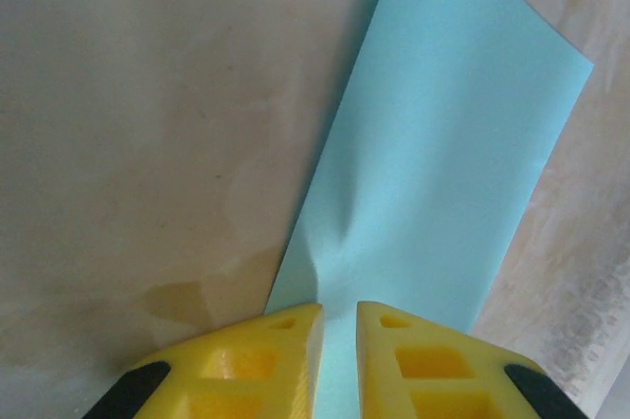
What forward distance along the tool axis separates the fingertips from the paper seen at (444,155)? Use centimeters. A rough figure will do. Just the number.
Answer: 2
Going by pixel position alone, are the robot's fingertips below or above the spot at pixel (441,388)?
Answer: above
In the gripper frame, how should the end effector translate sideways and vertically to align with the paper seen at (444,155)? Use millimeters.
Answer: 26 to the right, then 31 up
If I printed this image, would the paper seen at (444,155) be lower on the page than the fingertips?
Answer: no
